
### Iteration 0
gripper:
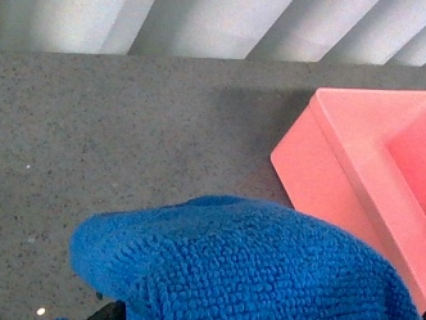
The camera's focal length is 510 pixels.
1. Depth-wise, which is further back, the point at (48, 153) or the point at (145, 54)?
The point at (145, 54).

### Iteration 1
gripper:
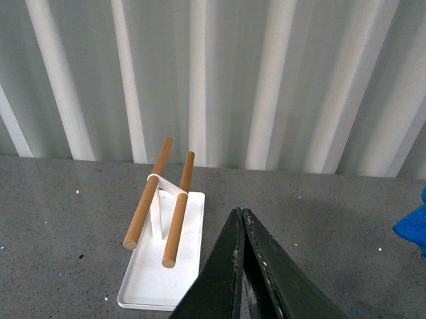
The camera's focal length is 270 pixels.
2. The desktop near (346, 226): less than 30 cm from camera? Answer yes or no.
No.
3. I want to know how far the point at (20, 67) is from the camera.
About 57.1 cm.
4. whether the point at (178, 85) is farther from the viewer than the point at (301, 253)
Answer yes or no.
Yes.

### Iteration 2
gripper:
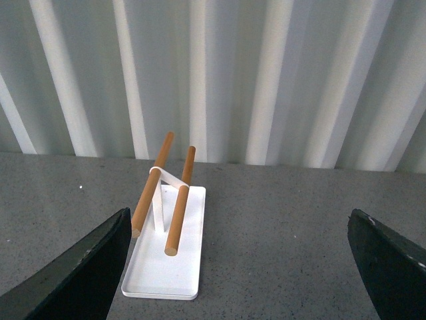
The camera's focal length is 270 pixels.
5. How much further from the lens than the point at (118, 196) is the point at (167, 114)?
About 9.7 cm.
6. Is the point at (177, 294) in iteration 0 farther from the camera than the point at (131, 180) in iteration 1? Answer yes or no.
No.
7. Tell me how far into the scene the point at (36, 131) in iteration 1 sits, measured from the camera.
About 65.6 cm.
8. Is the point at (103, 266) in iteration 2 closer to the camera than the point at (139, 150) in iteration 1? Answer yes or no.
Yes.
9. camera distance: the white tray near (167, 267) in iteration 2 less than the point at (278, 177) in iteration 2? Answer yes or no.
Yes.
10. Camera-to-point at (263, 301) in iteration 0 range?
About 10.7 cm.
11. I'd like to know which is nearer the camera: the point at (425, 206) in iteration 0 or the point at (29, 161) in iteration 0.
The point at (29, 161) in iteration 0.
